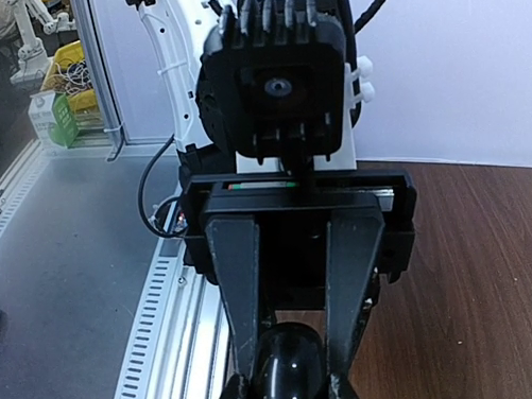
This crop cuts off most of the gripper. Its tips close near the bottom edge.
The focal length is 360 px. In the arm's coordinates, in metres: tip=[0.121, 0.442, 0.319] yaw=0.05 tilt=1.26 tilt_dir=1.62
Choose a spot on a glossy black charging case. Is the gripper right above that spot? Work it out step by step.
Glossy black charging case: pixel (290, 386)
Where the gripper would land: (287, 392)
Error right in the picture ≈ 0.001 m
Error up in the picture ≈ -0.002 m
Picture right, in the arm's axes = (cos(yaw), sin(yaw)) = (cos(0.05), sin(0.05)) = (0.999, 0.050)
Picture up, in the arm's axes = (-sin(yaw), cos(yaw)) = (-0.050, 0.999)
Move = error right · picture right + error up · picture up = 0.001 · (0.999, 0.050) + (-0.002) · (-0.050, 0.999) = (0.001, -0.002) m
Goal = tip + move = (0.121, 0.442) + (0.001, -0.002) = (0.122, 0.440) m
Length of the move = √(0.001² + (-0.002)²) = 0.002 m
Lined up (within 0.02 m)? 0.002 < 0.02, so yes
